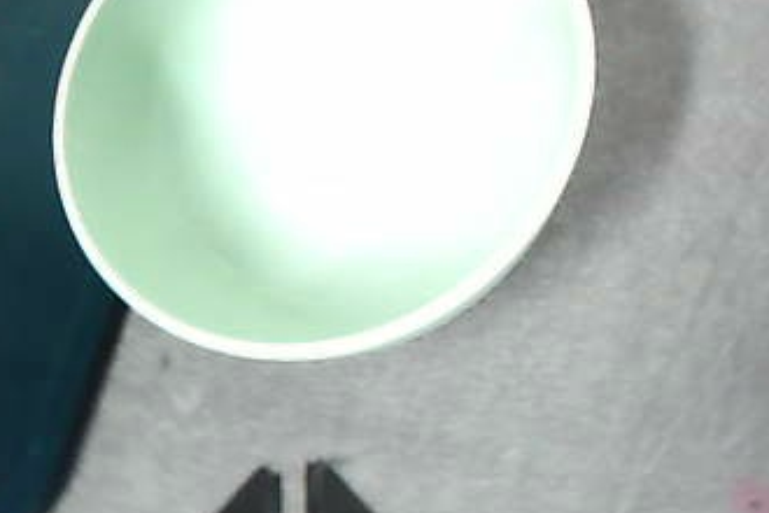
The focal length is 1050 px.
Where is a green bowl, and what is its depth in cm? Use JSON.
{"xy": [329, 75], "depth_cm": 31.9}
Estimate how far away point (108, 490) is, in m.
0.298
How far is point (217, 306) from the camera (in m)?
0.264
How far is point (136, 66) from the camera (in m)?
0.295
